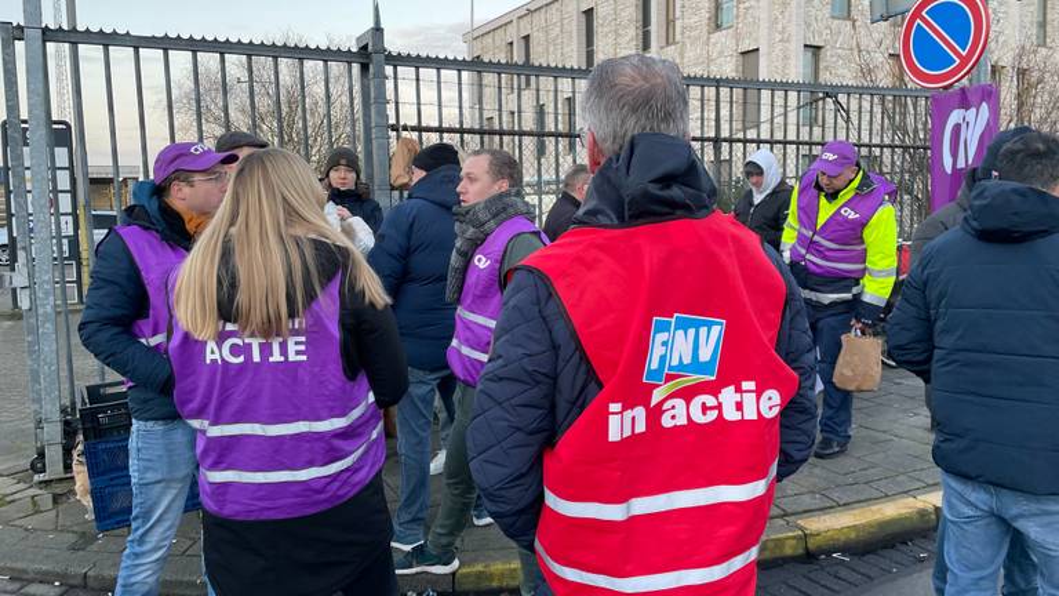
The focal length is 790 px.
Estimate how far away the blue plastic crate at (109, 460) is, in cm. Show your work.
Endpoints: (109, 437), (109, 482)
Real span ≈ 21.7 cm
Apparent span = 482 - 437 = 45 px
Distance from the camera = focal length * real span / apparent span = 790 * 21.7 / 45 = 381.0 cm
